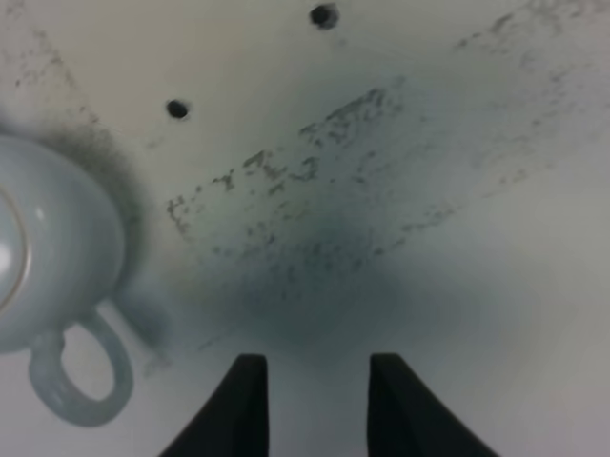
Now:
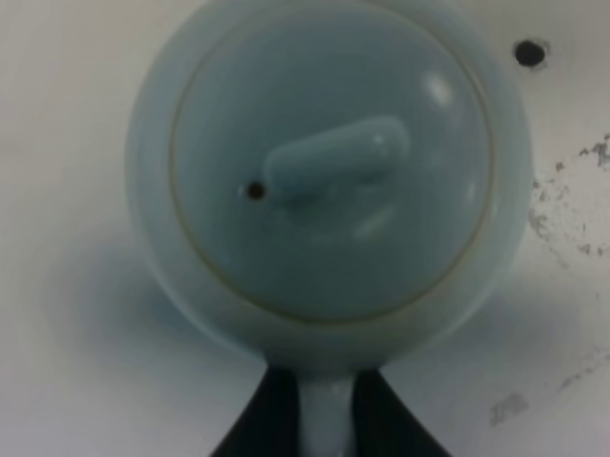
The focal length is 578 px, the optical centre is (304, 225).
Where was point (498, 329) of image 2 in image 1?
[140, 308]
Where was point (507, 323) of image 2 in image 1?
[148, 303]
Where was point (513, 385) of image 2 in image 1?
[149, 351]
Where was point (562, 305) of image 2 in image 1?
[190, 291]
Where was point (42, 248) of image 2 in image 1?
out of view
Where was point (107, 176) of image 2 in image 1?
out of view
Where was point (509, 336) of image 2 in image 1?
[148, 313]
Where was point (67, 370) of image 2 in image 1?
out of view
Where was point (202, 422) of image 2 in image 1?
out of view
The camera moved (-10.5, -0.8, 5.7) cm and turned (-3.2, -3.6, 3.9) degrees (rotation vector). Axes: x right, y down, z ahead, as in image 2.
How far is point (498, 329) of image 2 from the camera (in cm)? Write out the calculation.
Same point in image 1: (140, 308)
Lens distortion: small
Corrected for the turn = (140, 308) rotated by (3.2, 3.6, -3.9) degrees = (184, 284)
Shift in x = 184 - 498 = -314 px
Pixels from centre = 184 - 304 = -120 px
Depth = (focal length * move right - pixels from centre * move ahead) / shift = (578 * (-10.5) - (-120) * 5.7) / (-314) = (-6069 - (-684)) / (-314) = -5385 / (-314) = 17.1 cm
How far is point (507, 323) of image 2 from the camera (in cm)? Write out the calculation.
Same point in image 1: (148, 303)
Lens distortion: small
Corrected for the turn = (148, 303) rotated by (3.2, 3.6, -3.9) degrees = (192, 278)
Shift in x = 192 - 507 = -315 px
Pixels from centre = 192 - 304 = -112 px
Depth = (focal length * move right - pixels from centre * move ahead) / shift = (578 * (-10.5) - (-112) * 5.7) / (-315) = (-6069 - (-638.4)) / (-315) = -5430.6 / (-315) = 17.2 cm
